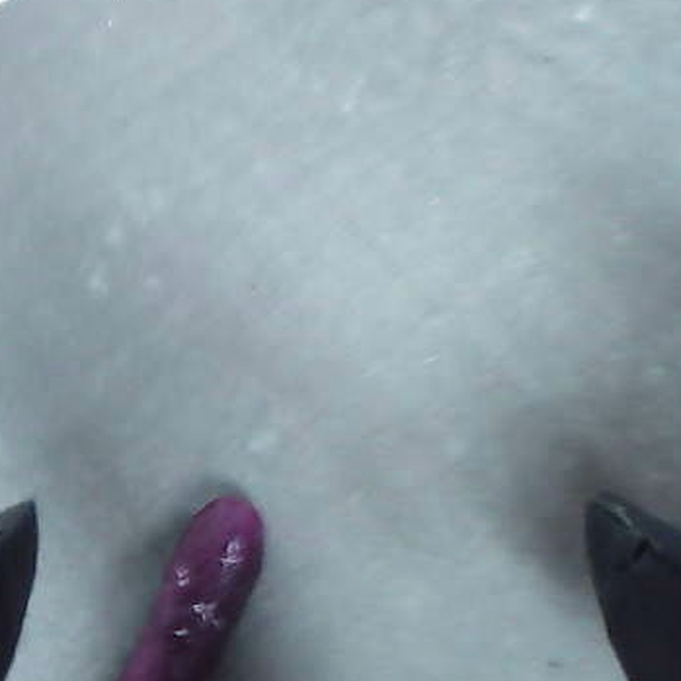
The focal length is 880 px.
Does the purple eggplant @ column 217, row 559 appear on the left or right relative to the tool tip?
To bring the tool in line with the purple eggplant @ column 217, row 559, nudge it left.

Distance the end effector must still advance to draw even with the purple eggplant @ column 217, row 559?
In the pointing direction, the distance still to close between the jaws and the purple eggplant @ column 217, row 559 is 0.217 meters.

